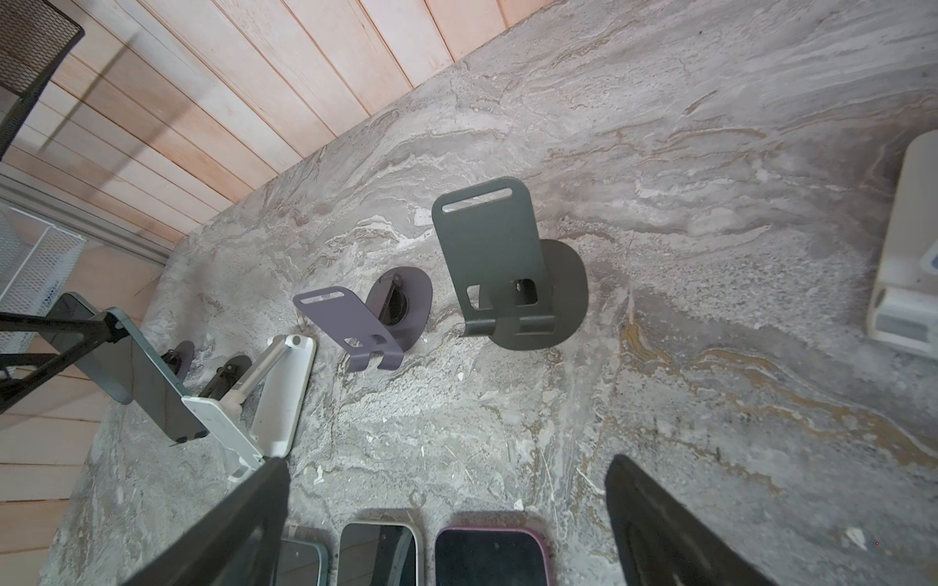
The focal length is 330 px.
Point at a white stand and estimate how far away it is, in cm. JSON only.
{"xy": [285, 361], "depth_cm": 35.4}
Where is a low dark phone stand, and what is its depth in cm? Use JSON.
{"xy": [525, 271], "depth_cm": 18.2}
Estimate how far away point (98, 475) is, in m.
0.51
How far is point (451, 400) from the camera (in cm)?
24.8
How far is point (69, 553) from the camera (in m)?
0.46
